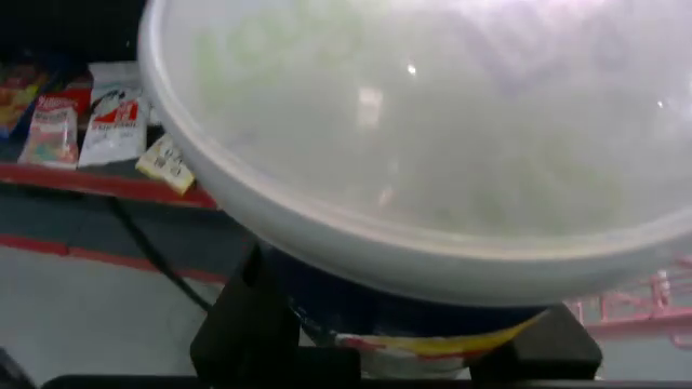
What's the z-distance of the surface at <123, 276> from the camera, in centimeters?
About 107.8 cm
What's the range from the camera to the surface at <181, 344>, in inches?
About 38.2 in
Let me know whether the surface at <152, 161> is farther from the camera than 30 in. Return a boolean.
False
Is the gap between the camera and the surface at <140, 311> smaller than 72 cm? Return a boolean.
False
